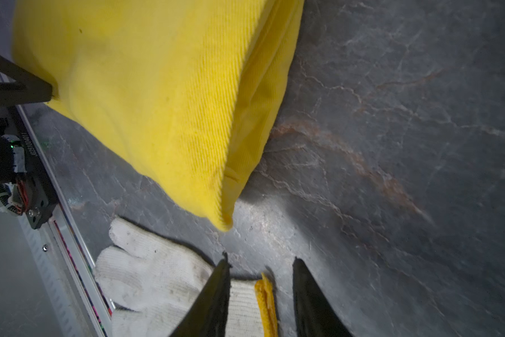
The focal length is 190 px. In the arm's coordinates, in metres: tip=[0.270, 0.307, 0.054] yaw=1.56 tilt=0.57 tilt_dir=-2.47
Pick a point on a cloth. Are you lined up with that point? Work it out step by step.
Cloth: at (166, 75)
Spot straight below the gripper: (280, 240)
Offset right in the picture ≈ -0.050 m
Offset up in the picture ≈ 0.094 m
Picture right, in the arm's axes = (cos(yaw), sin(yaw)) = (cos(1.56), sin(1.56)) = (0.011, 1.000)
Picture up, in the arm's axes = (-sin(yaw), cos(yaw)) = (-1.000, 0.011)
Move = offset right × picture right + offset up × picture up = -0.050 × (0.011, 1.000) + 0.094 × (-1.000, 0.011) = (-0.095, -0.049) m
Target = tip + move = (0.270, 0.307) + (-0.095, -0.049) = (0.175, 0.258) m
Distance to move = √((-0.095)² + (-0.049)²) = 0.107 m
Lined up (within 0.02 m)? 0.107 ≥ 0.02, so no
